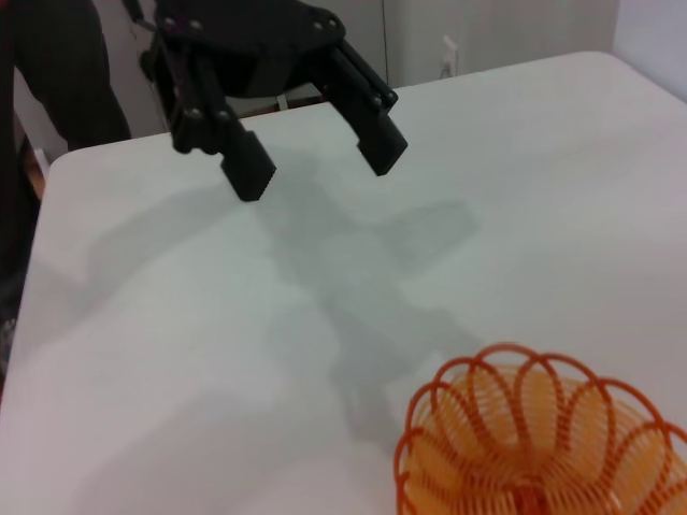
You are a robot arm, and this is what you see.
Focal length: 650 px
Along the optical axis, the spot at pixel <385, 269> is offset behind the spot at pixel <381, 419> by 10 centimetres.
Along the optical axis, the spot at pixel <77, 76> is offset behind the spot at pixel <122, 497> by 86 centimetres.
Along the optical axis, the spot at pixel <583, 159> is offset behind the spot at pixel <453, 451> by 26 centimetres.
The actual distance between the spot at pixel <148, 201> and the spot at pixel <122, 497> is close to 29 centimetres.
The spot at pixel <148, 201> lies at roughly 57 centimetres from the camera.
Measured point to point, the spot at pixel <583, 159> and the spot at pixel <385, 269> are 23 centimetres apart.
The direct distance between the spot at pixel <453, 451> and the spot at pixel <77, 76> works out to 112 centimetres.
